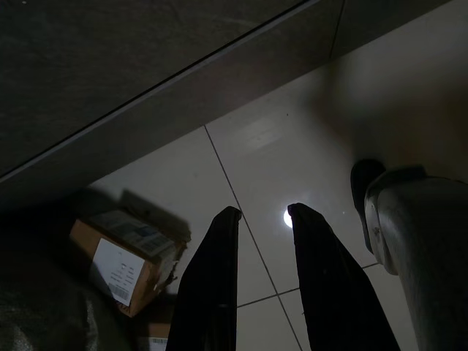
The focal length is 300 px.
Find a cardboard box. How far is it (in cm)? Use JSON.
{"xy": [127, 257], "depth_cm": 56.8}
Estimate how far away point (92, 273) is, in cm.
58.7
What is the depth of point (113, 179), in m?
0.778
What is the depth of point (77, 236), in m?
0.592
